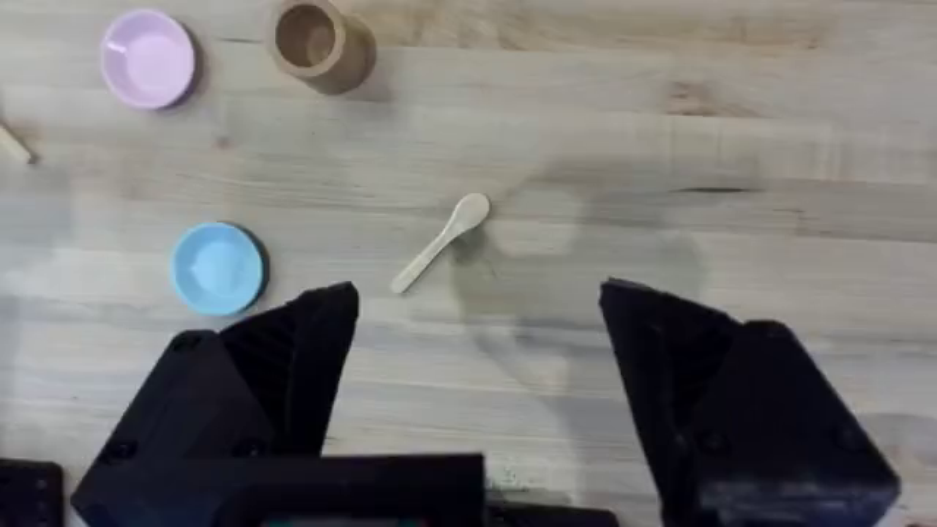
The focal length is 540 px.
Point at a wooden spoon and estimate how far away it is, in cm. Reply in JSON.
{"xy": [441, 242], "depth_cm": 44.3}
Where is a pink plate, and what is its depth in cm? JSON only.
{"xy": [148, 60], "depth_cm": 44.2}
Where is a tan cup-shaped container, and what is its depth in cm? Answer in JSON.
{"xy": [315, 46], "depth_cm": 42.6}
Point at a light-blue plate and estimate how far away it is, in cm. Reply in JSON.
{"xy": [217, 267], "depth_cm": 45.4}
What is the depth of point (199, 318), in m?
0.464
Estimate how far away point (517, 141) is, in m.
0.435
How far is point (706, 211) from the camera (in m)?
0.432
